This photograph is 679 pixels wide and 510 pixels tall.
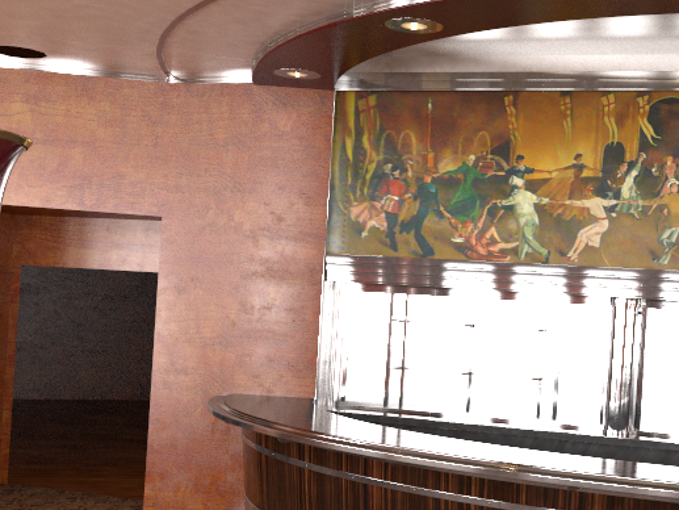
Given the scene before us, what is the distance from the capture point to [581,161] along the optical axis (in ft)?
28.9

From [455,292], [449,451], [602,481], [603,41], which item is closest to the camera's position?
[602,481]

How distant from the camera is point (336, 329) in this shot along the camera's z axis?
965cm

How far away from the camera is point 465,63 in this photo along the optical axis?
9140 mm

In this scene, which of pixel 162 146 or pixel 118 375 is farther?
pixel 118 375

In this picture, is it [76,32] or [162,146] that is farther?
[162,146]

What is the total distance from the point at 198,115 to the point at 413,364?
106 inches

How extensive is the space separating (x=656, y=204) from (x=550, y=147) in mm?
913

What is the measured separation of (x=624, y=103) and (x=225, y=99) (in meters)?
3.20

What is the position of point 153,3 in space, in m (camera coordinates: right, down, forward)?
(-1.16, -1.57, 7.45)

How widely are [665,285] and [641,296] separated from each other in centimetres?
19

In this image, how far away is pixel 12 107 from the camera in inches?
381

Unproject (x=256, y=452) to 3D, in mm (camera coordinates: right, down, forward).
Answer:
(-564, 1352, 7936)

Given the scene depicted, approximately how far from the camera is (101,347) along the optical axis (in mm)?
20751

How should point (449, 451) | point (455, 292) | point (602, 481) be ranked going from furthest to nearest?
point (455, 292), point (449, 451), point (602, 481)

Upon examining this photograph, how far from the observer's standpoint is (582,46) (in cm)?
855

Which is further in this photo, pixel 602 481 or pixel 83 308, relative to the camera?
pixel 83 308

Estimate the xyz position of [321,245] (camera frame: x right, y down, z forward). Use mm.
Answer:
(-145, -77, 9468)

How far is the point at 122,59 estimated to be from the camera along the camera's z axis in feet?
30.4

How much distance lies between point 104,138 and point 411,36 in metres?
3.30

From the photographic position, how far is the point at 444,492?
245 inches

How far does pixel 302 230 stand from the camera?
31.1 feet

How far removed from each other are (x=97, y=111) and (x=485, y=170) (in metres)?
3.22
